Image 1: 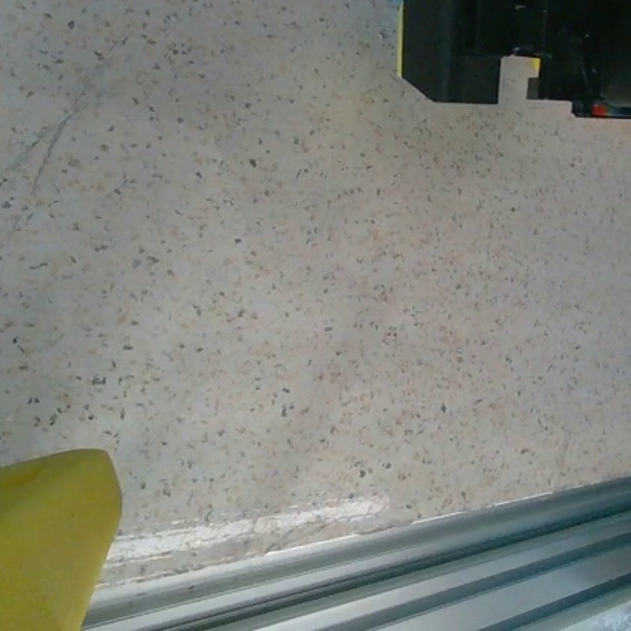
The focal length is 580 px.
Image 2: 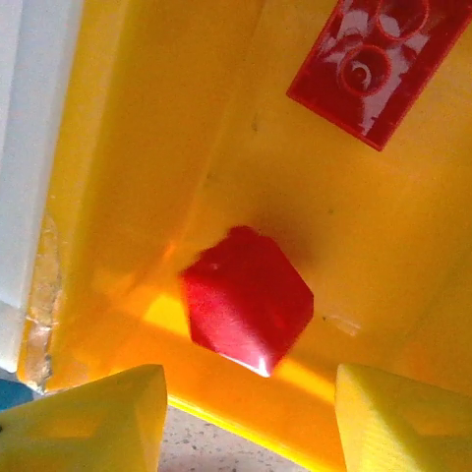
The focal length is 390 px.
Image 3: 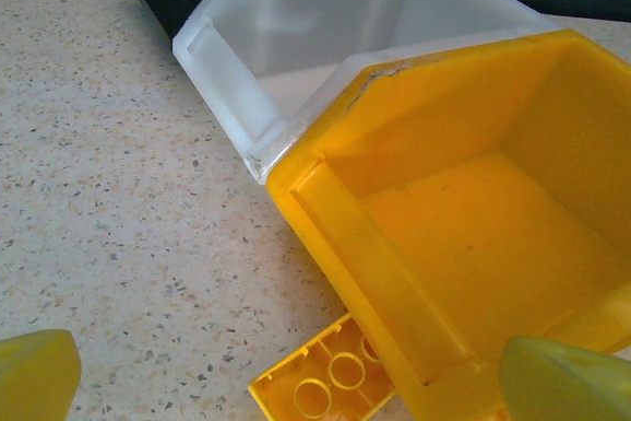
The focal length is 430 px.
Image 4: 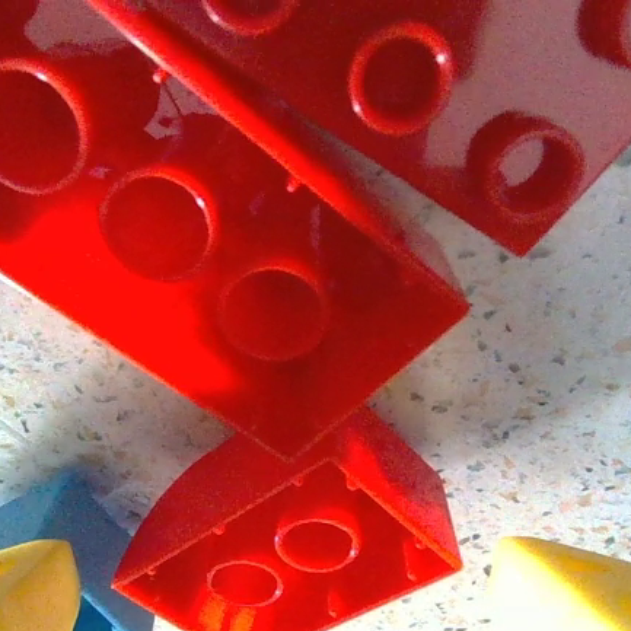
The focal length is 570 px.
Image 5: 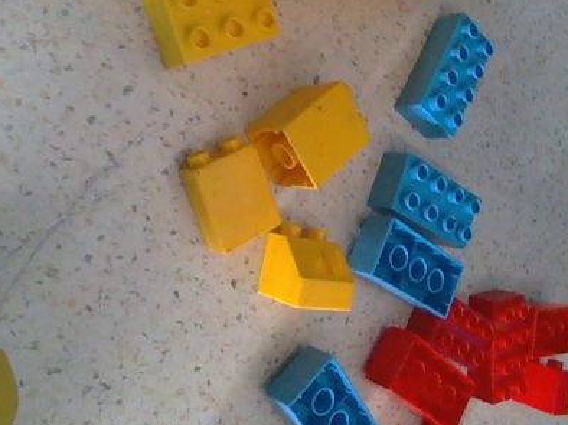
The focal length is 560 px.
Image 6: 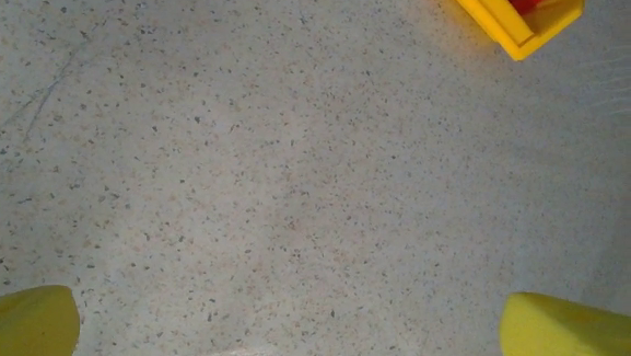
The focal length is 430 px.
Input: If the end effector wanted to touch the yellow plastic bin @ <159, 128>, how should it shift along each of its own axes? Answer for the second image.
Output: 2.1 cm to the left / 5.6 cm up / 2.5 cm forward
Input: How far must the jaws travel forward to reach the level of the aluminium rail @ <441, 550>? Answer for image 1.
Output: 16.1 cm
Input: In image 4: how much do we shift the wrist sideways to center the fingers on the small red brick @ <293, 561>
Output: 0.2 cm to the right
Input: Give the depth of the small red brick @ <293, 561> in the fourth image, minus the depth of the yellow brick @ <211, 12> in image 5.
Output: -13.1 cm
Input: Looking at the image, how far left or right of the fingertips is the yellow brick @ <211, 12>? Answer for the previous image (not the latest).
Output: 3.2 cm to the left
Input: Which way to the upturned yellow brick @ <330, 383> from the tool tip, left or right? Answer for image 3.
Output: right
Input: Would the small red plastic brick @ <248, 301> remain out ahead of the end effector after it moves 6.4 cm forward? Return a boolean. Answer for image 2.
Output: false
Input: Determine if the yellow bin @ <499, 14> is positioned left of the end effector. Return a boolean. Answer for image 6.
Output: false
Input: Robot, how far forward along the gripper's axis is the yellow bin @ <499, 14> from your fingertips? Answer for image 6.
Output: 34.9 cm
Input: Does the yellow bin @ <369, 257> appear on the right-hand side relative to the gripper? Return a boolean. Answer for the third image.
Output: true
